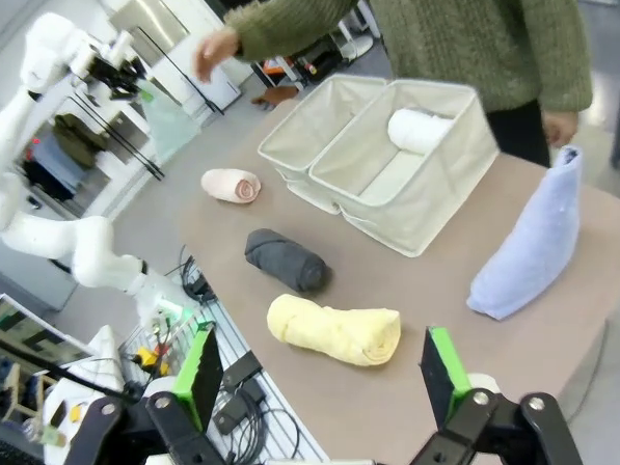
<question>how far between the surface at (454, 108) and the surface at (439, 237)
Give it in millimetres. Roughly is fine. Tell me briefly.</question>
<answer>Somewhere around 246 mm.</answer>
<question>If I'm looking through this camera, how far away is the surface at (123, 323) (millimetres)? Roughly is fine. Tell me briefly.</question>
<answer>2783 mm from the camera.</answer>
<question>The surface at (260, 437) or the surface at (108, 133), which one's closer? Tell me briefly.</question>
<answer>That's the surface at (260, 437).</answer>
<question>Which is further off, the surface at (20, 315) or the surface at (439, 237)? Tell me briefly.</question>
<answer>I'd go with the surface at (20, 315).</answer>
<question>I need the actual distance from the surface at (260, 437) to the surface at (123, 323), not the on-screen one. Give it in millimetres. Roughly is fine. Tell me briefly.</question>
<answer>Around 2522 mm.</answer>
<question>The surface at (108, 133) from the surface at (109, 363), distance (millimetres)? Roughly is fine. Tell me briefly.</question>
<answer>Roughly 3538 mm in a straight line.</answer>
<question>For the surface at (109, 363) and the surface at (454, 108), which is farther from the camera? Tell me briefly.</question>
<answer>I'd go with the surface at (109, 363).</answer>
